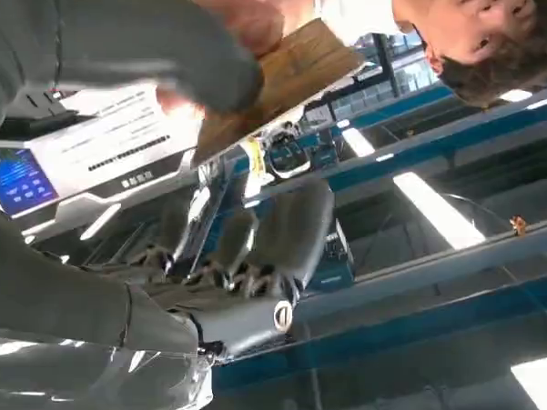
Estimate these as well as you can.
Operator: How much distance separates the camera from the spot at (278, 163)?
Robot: 2211 mm
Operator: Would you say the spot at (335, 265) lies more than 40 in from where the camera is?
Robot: yes
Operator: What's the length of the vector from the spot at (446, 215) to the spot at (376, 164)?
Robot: 1550 mm
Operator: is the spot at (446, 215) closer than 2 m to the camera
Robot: no
